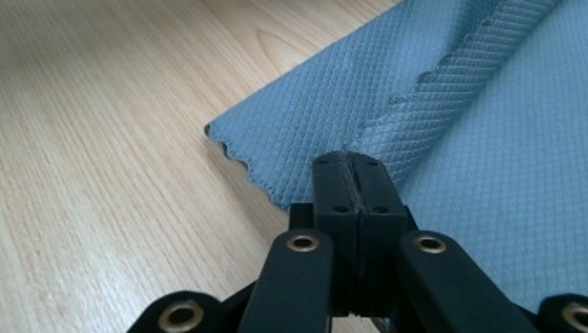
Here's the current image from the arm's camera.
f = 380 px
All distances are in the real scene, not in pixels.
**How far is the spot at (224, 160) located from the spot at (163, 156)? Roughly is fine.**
1 in

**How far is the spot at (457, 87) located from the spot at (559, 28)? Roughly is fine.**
3 in

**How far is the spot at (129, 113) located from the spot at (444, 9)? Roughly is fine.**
6 in

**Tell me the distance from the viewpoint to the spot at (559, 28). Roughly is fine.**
7 in

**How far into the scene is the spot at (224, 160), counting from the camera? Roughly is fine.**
6 in

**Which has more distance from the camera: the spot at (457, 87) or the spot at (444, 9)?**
The spot at (444, 9)

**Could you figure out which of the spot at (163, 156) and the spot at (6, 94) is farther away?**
The spot at (6, 94)

